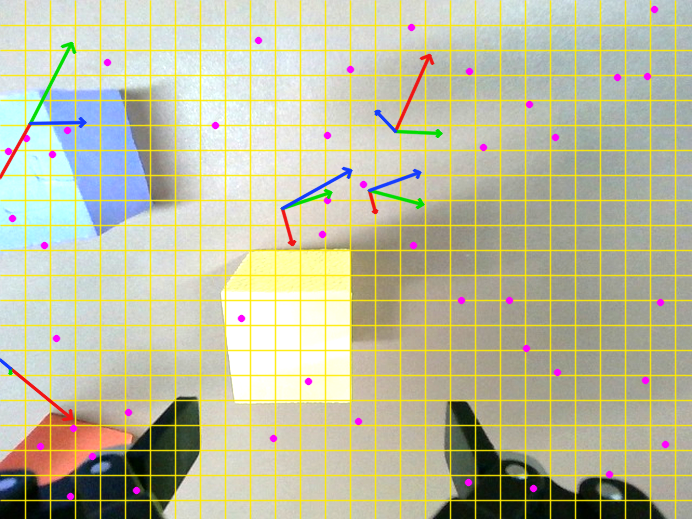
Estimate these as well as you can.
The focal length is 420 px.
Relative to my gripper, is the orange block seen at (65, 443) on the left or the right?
left
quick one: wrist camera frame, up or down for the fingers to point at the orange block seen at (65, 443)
down
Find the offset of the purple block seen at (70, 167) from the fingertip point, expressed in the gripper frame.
0.106 m left, 0.102 m up, 0.018 m forward
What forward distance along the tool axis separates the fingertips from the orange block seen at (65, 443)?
0.106 m
